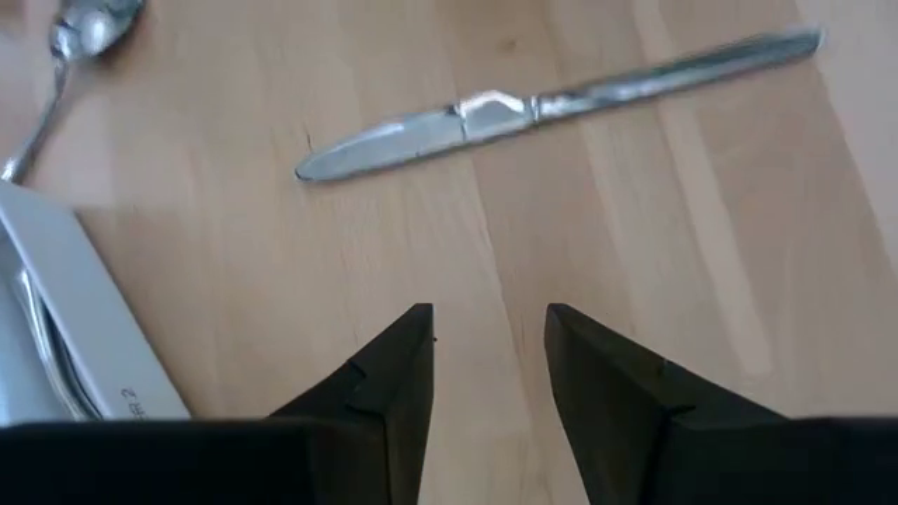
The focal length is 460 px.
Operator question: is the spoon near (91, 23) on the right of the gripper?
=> No
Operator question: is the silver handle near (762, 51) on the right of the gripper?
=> Yes
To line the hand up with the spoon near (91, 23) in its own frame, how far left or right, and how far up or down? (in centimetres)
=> Left 21.1 cm, up 8.7 cm
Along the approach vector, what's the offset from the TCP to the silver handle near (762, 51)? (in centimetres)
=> 10.8 cm
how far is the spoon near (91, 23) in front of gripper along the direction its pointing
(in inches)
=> 7.3 in
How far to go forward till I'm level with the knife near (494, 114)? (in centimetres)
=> 11.8 cm
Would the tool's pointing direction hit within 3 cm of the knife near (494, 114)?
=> No
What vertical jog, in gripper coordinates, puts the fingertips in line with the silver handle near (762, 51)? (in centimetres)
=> Up 6.8 cm
